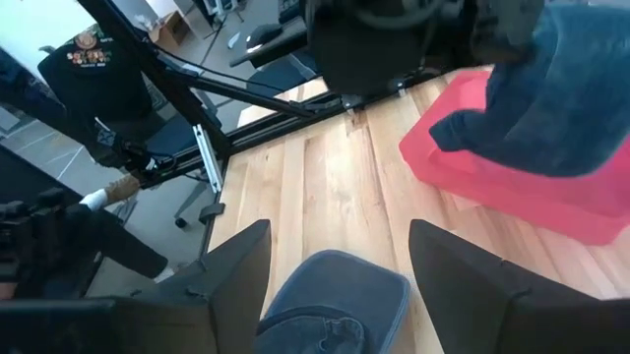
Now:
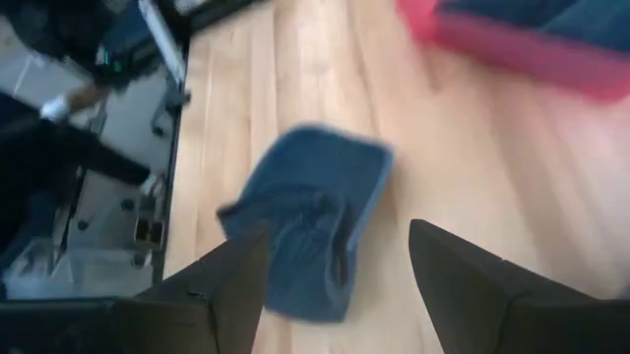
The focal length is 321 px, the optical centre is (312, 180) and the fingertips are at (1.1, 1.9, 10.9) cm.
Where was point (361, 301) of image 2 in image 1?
out of view
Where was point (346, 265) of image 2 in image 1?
out of view
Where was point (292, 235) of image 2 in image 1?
out of view
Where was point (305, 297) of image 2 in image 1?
out of view
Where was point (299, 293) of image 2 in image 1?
out of view
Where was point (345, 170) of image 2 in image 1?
[365, 295]
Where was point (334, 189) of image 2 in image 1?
[355, 315]
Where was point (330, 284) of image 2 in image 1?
out of view
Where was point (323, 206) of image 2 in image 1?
[343, 332]
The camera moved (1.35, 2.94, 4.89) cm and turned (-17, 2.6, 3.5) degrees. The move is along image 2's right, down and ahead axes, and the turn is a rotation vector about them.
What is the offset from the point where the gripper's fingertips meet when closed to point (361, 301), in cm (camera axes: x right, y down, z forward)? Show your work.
Same point in image 1: out of view, so can't triangulate
Estimated depth ≈ 32.4 cm
Right of the camera = (x − centre x) × depth ÷ focal length = (361 − 312) × 32.4 ÷ 321 = 4.9 cm
Down from the camera = (y − centre y) × depth ÷ focal length = (301 − 180) × 32.4 ÷ 321 = 12.2 cm
Offset = (right, down, depth) − fingertips = (4.9, 12.2, 32.4) − (1.1, 1.9, 10.9) = (3.8, 10.3, 21.5) cm
Is that point where the fingertips would close? no
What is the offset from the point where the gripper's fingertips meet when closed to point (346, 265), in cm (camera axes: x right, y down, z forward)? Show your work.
Same point in image 1: out of view, so can't triangulate
Estimated depth ≈ 28.4 cm
Right of the camera = (x − centre x) × depth ÷ focal length = (346 − 312) × 28.4 ÷ 321 = 3.0 cm
Down from the camera = (y − centre y) × depth ÷ focal length = (265 − 180) × 28.4 ÷ 321 = 7.5 cm
Offset = (right, down, depth) − fingertips = (3.0, 7.5, 28.4) − (1.1, 1.9, 10.9) = (1.9, 5.6, 17.5) cm
Is that point where the fingertips would close? no
